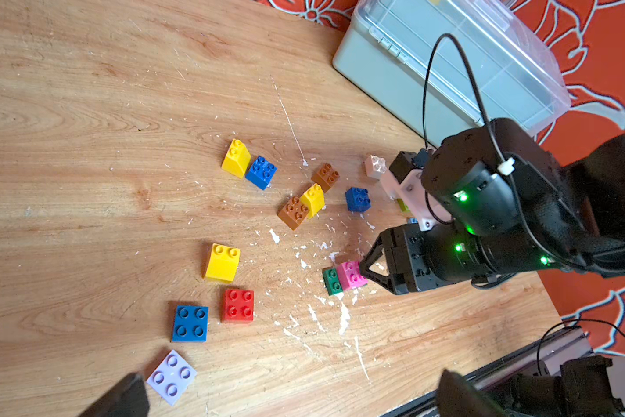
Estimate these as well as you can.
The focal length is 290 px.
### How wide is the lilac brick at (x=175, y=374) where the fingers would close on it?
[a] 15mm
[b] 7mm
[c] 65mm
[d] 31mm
[d] 31mm

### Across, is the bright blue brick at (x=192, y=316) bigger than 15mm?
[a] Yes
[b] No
[a] Yes

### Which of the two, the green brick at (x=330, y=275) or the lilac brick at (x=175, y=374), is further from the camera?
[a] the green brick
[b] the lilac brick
[a] the green brick

